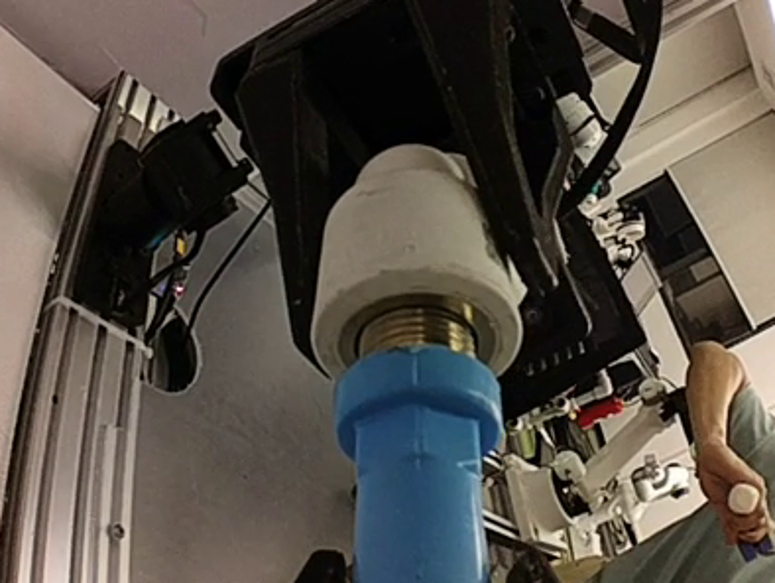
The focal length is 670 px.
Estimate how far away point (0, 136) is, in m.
0.495
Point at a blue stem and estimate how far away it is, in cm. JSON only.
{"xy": [417, 540], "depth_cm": 8.0}
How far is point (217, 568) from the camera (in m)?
0.478
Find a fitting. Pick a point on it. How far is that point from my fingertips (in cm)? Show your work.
Where the fingertips would meet: at (436, 572), depth ≈ 9.4 cm
Fitting: at (416, 255), depth ≈ 10.9 cm
Ahead = object depth - fingertip depth = 10.9 - 9.4 = 1.5 cm
Right of the fingertips ≈ -0.3 cm
Down from the fingertips ≈ -4.8 cm
Straight-line distance = √(ahead² + right² + down²) = √(1.5² + (-0.3)² + (-4.8)²) = 5.0 cm
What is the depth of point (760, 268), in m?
4.738
